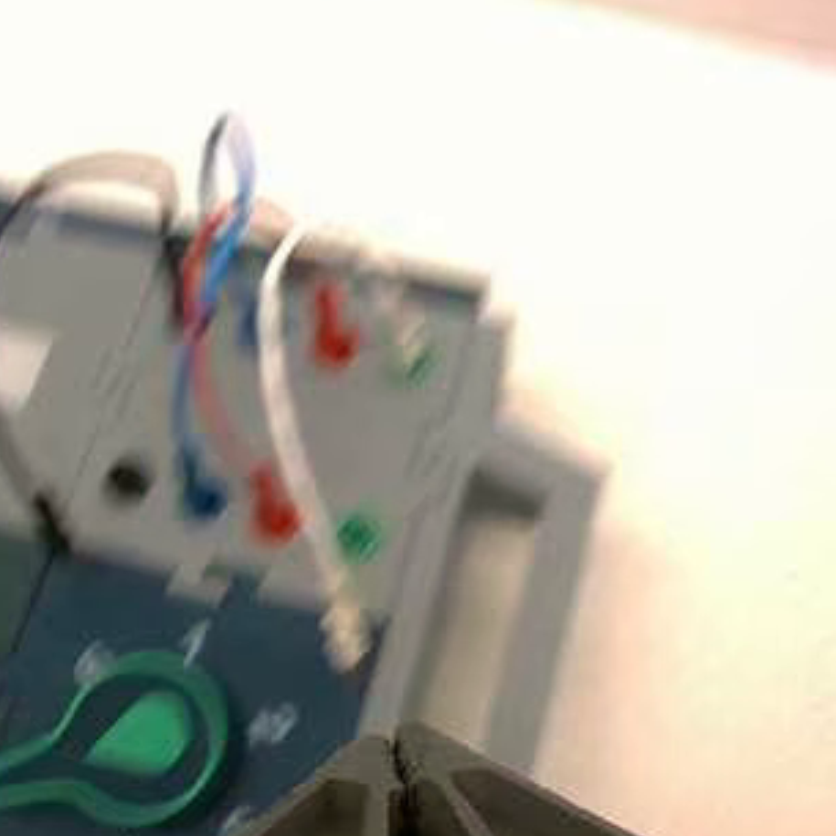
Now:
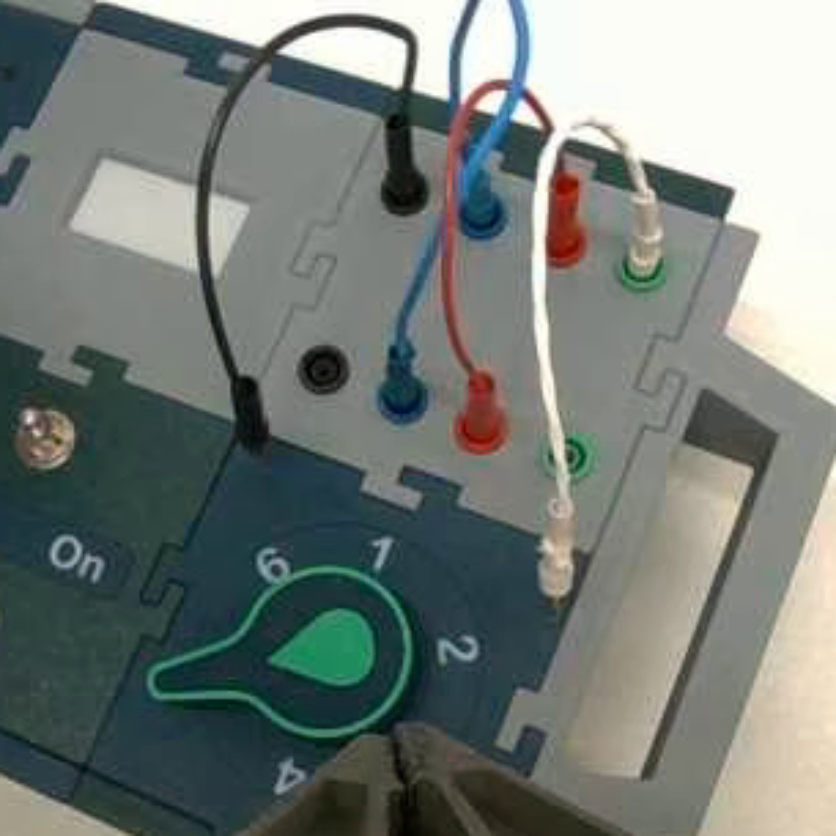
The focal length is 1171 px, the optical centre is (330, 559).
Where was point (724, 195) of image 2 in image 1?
[481, 289]
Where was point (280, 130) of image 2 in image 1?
[65, 264]
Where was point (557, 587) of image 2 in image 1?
[345, 662]
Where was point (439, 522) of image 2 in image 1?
[244, 610]
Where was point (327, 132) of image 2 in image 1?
[113, 266]
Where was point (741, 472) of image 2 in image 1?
[516, 536]
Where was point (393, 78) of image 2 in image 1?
[184, 213]
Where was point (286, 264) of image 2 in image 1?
[88, 388]
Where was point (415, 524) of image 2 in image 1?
[222, 615]
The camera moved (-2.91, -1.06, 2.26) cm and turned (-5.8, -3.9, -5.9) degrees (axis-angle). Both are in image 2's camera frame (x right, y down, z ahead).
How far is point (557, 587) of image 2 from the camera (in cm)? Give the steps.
Same point in image 1: (345, 662)
Lens distortion: small
Corrected for the turn = (345, 662) rotated by (5.8, 3.9, 5.9) degrees = (420, 549)
Shift in x = 420 - 557 = -137 px
Pixels from centre = 420 - 330 = 90 px
Depth = (focal length * move right - pixels from centre * move ahead) / shift = (1171 * (-2.91) - 90 * 2.26) / (-137) = (-3407.61 - 203.4) / (-137) = -3611.01 / (-137) = 26.4 cm
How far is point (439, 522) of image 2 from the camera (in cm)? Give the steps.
Same point in image 1: (244, 610)
Lens distortion: small
Corrected for the turn = (244, 610) rotated by (5.8, 3.9, 5.9) degrees = (325, 487)
Shift in x = 325 - 439 = -114 px
Pixels from centre = 325 - 330 = -5 px
Depth = (focal length * move right - pixels from centre * move ahead) / shift = (1171 * (-2.91) - (-5) * 2.26) / (-114) = (-3407.61 - (-11.3)) / (-114) = -3396.31 / (-114) = 29.8 cm
